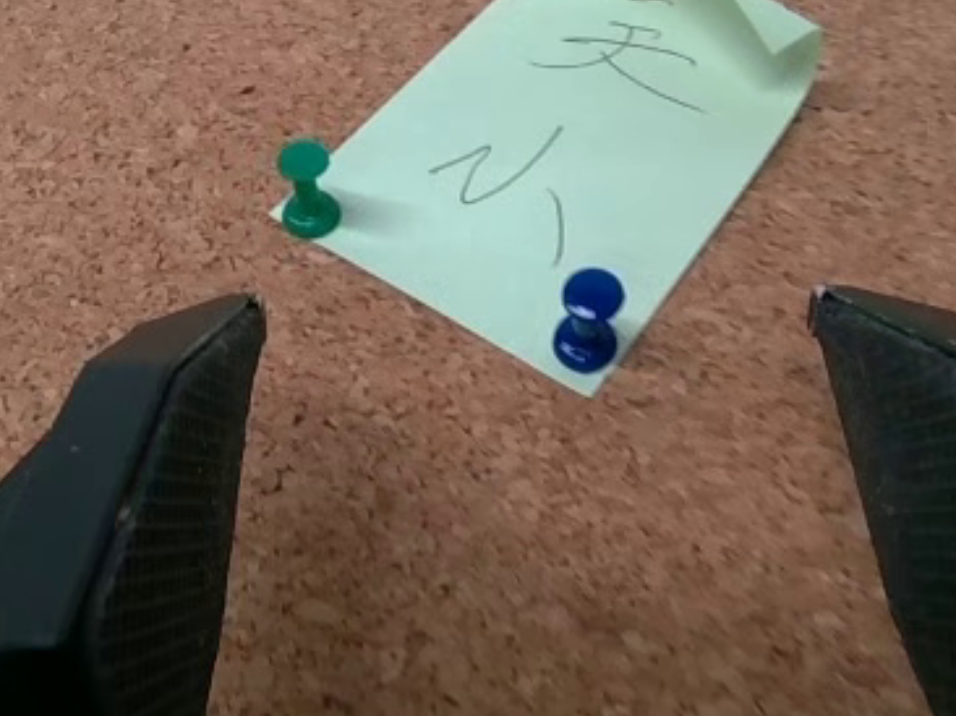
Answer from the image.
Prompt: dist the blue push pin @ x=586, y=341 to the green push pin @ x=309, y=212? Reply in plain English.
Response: Around 0.040 m, point to point.

